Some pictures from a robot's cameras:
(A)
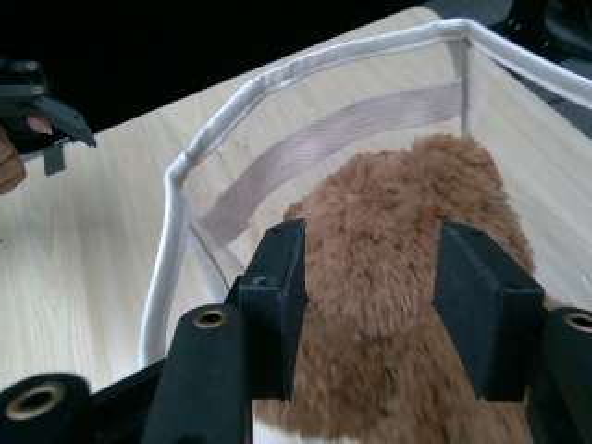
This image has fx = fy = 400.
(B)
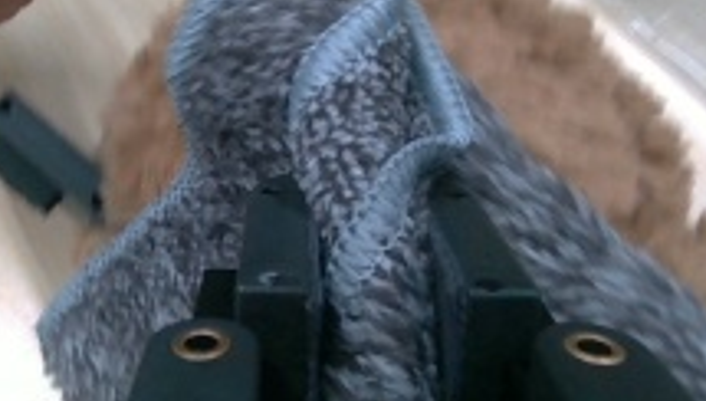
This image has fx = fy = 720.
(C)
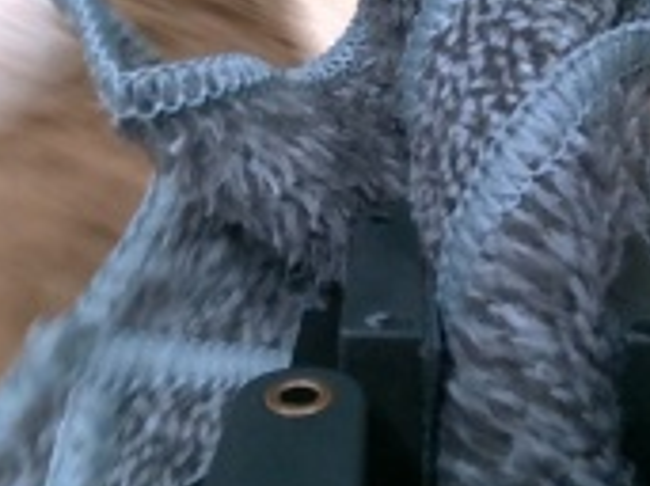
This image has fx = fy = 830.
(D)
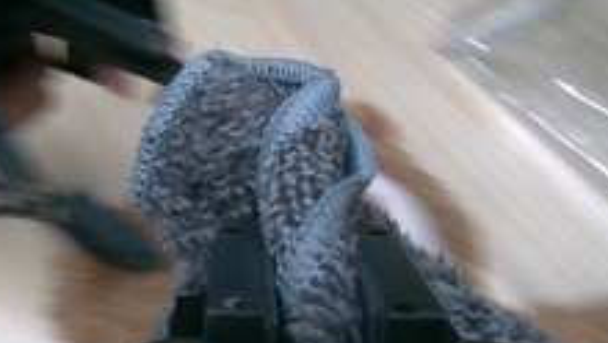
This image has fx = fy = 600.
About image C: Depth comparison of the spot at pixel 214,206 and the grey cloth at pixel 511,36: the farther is the spot at pixel 214,206.
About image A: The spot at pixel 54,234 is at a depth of 17.1 in.
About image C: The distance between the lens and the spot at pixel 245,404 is 2.8 in.
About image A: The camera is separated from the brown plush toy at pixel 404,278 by 6.9 in.
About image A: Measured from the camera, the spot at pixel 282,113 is 18.5 in away.
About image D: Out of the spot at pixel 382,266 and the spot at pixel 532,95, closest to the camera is the spot at pixel 382,266.
